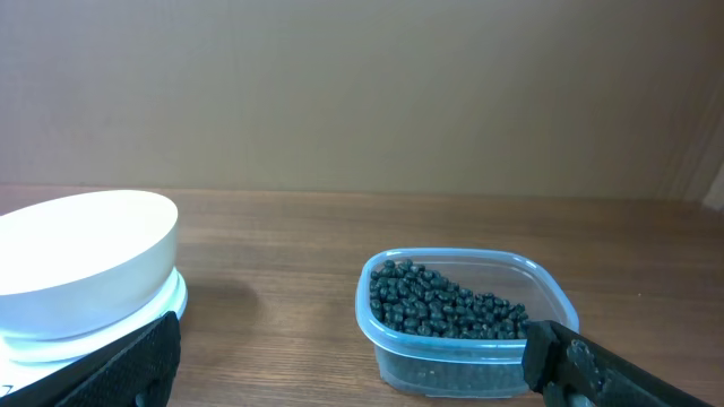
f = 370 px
Using depth, how far is the spot at (180, 62) from the spot at (171, 222)?

Approximately 34.6 centimetres

How far off is the spot at (541, 306) from whoever took this picture?

Approximately 30.1 centimetres

Depth of the spot at (660, 226) from the viewer?

Approximately 53.6 centimetres

I need to know which is nearer the camera, the spot at (180, 62) or the spot at (171, 222).

The spot at (171, 222)

Give me the range from the camera to the spot at (226, 136).

Approximately 60.9 centimetres

What's the depth of the spot at (201, 89) in this frame?

Approximately 57.7 centimetres

